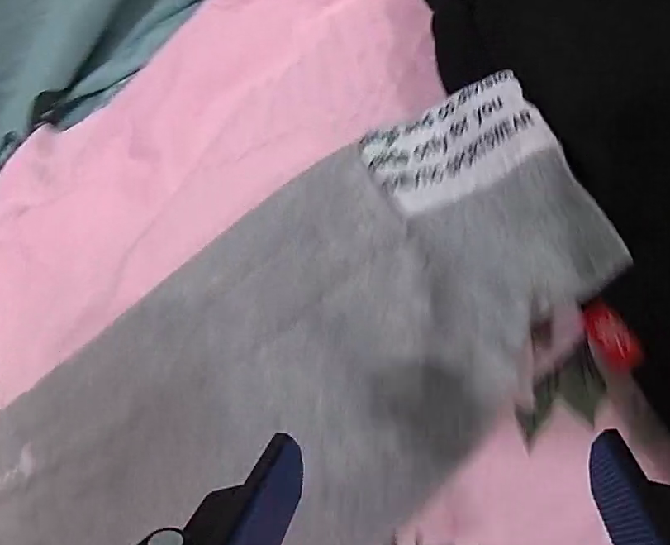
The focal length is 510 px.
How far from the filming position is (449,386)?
0.154 m

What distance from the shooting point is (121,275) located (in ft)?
0.825

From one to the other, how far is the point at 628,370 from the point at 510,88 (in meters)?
0.090

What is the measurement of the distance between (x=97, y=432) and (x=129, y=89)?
19.2 centimetres

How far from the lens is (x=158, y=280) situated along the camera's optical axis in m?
0.238

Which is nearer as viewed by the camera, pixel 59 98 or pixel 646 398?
pixel 646 398

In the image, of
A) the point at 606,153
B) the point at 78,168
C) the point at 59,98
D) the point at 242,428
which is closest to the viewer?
the point at 606,153

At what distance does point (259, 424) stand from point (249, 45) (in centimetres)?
19.0

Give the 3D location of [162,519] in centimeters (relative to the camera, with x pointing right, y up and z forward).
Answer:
(-7.6, -9.8, 18.5)

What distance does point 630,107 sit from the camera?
0.120 metres

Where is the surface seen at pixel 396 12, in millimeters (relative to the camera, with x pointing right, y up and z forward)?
(24, 126, 225)

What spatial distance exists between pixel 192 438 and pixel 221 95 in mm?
167

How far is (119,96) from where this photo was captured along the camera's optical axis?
0.942 feet

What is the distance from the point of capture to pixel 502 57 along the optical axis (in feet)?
0.503

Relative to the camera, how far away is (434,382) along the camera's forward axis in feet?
0.511

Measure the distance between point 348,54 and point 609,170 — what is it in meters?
0.147

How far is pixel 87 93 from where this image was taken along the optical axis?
1.072 ft

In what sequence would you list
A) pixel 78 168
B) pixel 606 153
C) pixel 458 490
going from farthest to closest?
1. pixel 78 168
2. pixel 458 490
3. pixel 606 153

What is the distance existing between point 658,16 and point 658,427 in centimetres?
12.5

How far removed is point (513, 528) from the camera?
0.135 meters

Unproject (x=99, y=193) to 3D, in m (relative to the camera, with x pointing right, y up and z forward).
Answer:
(-0.141, 0.047, 0.277)

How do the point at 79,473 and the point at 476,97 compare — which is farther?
the point at 79,473
